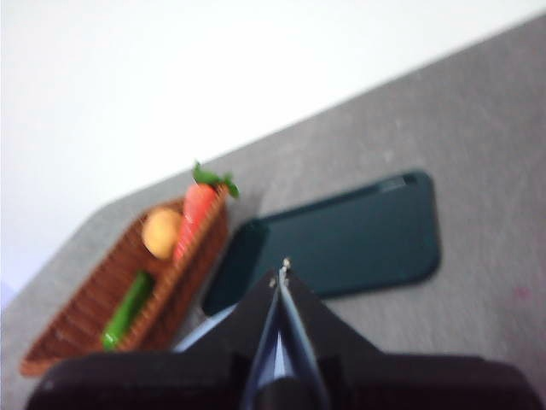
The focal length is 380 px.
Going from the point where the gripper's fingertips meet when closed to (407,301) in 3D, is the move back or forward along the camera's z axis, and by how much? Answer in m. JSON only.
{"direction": "forward", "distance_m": 0.193}

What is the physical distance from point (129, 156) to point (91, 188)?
16.9cm

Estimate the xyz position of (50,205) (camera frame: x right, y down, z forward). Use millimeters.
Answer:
(-625, 4, 1055)

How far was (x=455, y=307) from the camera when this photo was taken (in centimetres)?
29.1

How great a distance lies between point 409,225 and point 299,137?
38.0 cm

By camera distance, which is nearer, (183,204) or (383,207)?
(383,207)

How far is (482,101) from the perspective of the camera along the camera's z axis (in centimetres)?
49.4

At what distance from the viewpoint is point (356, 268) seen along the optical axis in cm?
37.0

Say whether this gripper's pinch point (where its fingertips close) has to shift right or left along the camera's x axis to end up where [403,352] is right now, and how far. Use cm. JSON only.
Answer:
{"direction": "right", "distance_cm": 8.9}

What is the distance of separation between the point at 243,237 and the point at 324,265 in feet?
0.54

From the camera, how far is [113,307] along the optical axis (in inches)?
20.88

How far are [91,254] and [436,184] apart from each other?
2.268 ft

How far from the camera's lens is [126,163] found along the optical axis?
3.063 ft

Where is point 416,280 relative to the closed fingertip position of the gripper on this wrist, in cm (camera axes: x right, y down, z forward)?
(11.4, 3.5, 20.1)

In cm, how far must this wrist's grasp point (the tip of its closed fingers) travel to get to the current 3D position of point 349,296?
24.2

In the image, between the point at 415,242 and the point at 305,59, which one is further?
the point at 305,59

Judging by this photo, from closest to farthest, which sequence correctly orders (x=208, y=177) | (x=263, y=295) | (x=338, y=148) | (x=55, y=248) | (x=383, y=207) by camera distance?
(x=263, y=295)
(x=383, y=207)
(x=208, y=177)
(x=338, y=148)
(x=55, y=248)

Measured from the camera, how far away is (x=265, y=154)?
2.457ft

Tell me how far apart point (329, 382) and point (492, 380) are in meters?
0.03

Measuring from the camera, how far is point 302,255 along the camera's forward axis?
16.86 inches

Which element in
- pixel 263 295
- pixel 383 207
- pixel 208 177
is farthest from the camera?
pixel 208 177

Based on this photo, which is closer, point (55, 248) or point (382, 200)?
point (382, 200)

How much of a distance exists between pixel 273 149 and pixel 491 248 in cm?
49.2

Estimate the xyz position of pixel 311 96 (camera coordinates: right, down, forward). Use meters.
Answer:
(0.062, -0.209, 0.745)

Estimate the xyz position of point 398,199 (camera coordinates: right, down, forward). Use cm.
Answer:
(13.0, -0.5, 42.0)

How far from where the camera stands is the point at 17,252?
1183 millimetres

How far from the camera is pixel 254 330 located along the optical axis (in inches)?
3.45
